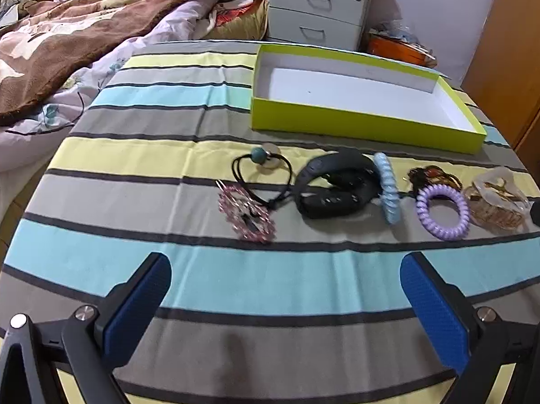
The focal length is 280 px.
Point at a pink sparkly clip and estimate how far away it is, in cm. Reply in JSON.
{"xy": [249, 219], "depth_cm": 19.2}
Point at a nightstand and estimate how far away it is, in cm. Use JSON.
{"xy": [314, 8], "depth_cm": 94.0}
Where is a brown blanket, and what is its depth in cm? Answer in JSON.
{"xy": [75, 38], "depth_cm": 50.3}
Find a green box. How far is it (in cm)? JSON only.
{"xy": [307, 89], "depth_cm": 32.5}
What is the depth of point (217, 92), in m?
0.301
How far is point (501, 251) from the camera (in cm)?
19.2
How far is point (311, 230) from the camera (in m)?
0.193
